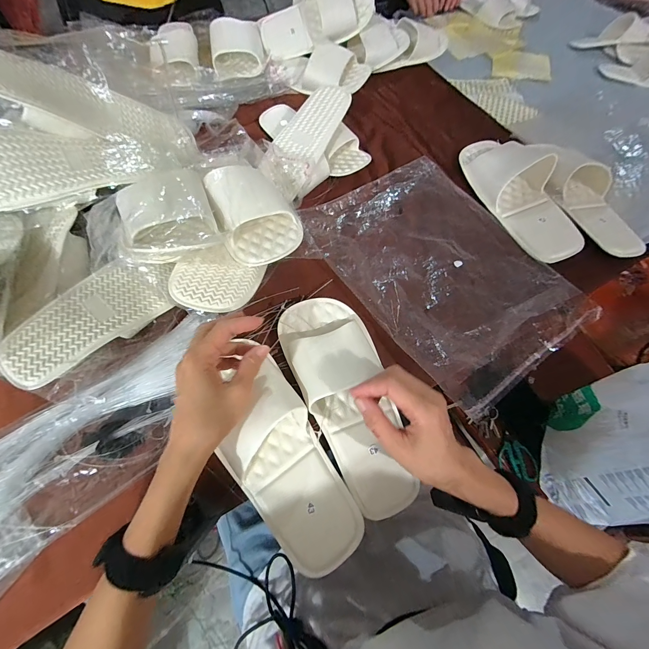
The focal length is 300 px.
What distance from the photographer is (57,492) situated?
0.31 metres

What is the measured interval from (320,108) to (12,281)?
505 mm

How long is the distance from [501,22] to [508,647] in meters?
1.60

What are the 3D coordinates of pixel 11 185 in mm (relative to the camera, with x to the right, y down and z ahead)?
(-374, -166, 359)

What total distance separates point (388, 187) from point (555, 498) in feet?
2.33

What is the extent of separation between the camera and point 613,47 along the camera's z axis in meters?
0.98

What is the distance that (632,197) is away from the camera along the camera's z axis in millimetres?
625

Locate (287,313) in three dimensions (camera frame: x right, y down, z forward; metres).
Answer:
(-0.049, -0.014, 0.404)

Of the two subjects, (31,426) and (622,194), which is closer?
(31,426)

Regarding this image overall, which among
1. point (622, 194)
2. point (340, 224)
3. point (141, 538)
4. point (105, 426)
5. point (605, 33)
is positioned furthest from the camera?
point (605, 33)

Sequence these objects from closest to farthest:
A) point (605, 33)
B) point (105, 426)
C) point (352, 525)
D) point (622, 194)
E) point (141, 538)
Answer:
point (141, 538) → point (352, 525) → point (105, 426) → point (622, 194) → point (605, 33)

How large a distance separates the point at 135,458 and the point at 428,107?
0.81 meters

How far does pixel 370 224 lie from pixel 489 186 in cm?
21.6

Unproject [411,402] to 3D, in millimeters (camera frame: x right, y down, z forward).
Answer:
(76, 68, 262)

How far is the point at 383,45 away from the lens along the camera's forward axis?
65.3 cm

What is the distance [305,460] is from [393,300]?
0.23 m

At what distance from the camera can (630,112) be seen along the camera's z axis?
73.9cm

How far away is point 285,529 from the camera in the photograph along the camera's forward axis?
31.9 cm

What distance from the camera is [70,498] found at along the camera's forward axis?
311mm

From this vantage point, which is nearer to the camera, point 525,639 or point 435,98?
point 525,639

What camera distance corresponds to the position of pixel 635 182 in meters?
0.61

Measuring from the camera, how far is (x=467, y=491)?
278 millimetres

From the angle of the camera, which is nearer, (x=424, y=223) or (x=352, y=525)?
(x=352, y=525)
